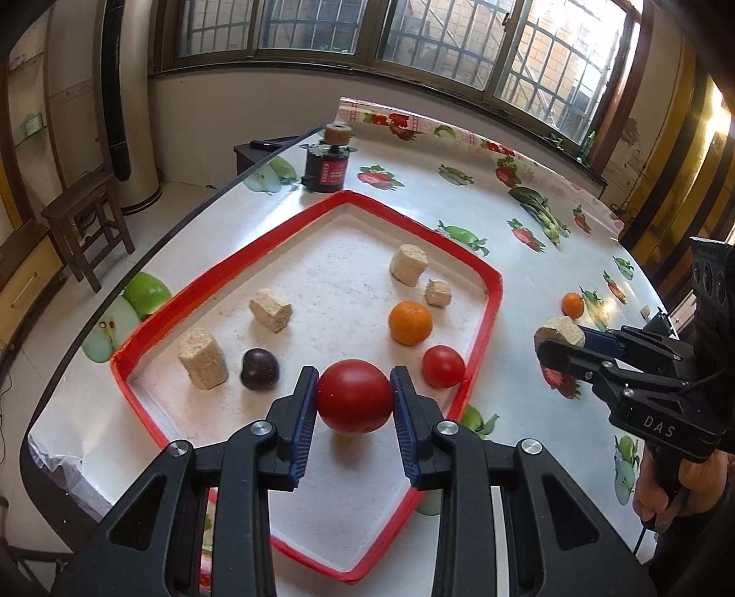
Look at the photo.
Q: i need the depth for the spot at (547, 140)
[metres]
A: 0.972 m.
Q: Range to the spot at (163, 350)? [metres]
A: 0.177 m.
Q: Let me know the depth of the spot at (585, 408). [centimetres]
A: 21.3 cm.
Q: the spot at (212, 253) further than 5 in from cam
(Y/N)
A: Y.
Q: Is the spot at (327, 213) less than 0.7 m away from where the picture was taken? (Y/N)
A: Y.
